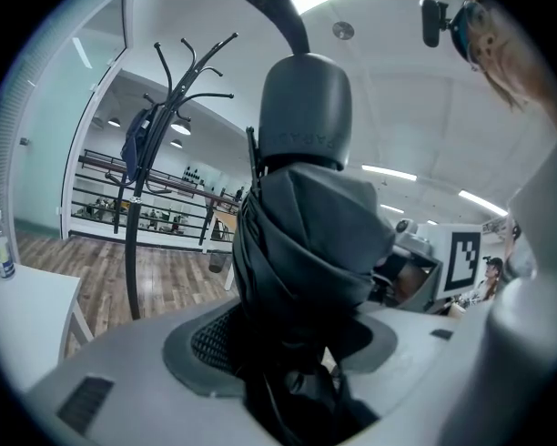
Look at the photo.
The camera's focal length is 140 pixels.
Based on this photo, what's the distance between the folded umbrella @ (307, 220) and the spot at (176, 245)?
distance from the folded umbrella @ (307, 220) to the spot at (176, 245) is roughly 246.0 cm

Could you estimate how far the folded umbrella @ (307, 220) is from the camera?
The distance from the camera to the folded umbrella @ (307, 220) is 6.9 cm.

What's the range from the camera to the spot at (316, 227)?
The estimated depth of the spot at (316, 227) from the camera is 6.8 cm.

distance from camera to the spot at (228, 116)?
Relative to the camera, the spot at (228, 116) sits at a depth of 179.5 cm.

Which is nearest the camera out of the spot at (216, 292) and the spot at (293, 187)?
When the spot at (216, 292) and the spot at (293, 187) are compared by distance to the camera, the closer is the spot at (293, 187).

